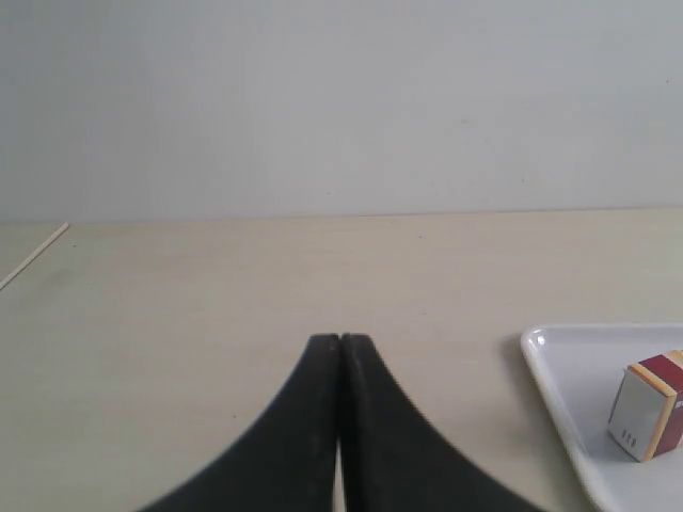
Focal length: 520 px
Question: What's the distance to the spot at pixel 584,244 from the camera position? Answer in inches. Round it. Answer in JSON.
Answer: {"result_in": 24}

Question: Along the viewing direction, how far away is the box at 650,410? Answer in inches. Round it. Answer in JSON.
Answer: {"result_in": 13}

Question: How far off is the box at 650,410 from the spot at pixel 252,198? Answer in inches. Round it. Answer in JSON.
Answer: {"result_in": 20}

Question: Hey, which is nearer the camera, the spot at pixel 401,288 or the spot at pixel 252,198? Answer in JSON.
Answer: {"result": "spot at pixel 401,288"}

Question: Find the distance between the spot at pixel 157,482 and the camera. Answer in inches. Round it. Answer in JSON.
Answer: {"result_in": 13}

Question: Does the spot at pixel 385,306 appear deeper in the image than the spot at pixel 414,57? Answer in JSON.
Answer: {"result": false}

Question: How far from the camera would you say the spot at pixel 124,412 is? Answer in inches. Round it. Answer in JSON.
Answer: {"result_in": 16}

